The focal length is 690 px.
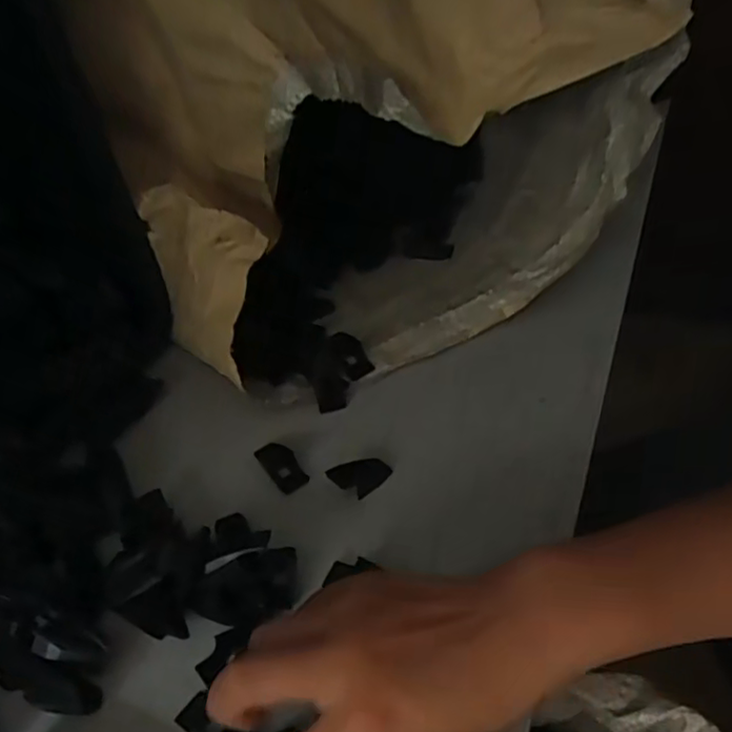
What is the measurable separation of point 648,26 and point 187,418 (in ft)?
1.227

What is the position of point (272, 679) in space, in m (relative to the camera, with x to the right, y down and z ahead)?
(-0.034, 0.116, 0.238)

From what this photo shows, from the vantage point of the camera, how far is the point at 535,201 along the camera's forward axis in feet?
1.897

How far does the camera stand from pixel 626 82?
0.480m

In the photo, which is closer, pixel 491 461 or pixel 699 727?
pixel 699 727

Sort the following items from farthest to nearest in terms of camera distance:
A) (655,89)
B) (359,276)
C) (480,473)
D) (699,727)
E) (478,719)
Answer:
(359,276), (655,89), (480,473), (699,727), (478,719)

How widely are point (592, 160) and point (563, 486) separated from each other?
26.3cm

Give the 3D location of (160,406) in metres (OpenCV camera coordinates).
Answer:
(-0.144, 0.031, 0.481)

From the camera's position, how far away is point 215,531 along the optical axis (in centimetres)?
38.7

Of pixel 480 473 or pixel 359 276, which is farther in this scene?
pixel 359 276

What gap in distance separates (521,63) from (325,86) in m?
0.149

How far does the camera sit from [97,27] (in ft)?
1.632

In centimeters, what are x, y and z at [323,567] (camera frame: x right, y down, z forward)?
(-2.4, 11.2, 36.6)

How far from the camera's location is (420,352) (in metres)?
0.497

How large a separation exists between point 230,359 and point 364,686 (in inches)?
9.74

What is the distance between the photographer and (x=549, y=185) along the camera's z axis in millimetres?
575

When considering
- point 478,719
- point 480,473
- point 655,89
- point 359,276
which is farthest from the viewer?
point 359,276

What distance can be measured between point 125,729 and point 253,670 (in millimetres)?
115

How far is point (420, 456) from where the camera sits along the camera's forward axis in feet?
1.389

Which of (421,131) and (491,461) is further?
(421,131)

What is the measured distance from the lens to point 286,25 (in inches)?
16.76

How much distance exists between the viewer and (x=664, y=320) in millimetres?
1332

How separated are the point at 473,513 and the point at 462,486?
0.021 metres
